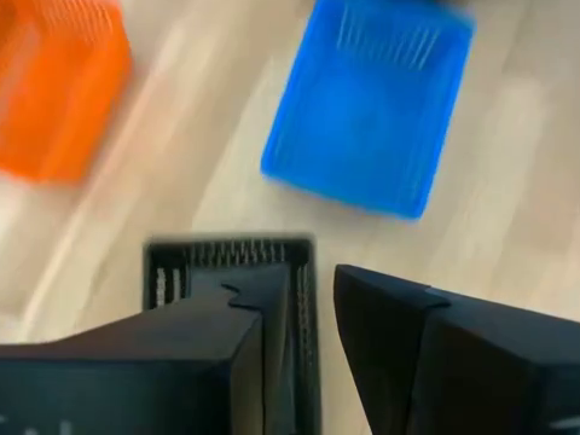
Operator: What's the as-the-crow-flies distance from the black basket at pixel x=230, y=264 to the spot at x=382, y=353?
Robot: around 25.1 centimetres
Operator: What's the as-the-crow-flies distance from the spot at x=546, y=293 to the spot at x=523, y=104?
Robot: around 15.8 centimetres
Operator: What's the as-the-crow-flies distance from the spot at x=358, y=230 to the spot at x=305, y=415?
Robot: around 14.7 centimetres
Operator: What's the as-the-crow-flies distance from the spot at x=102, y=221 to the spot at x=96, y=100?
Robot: around 9.9 centimetres
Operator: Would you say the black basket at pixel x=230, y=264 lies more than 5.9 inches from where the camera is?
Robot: yes
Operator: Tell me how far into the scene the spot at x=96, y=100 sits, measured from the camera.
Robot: around 30.6 centimetres
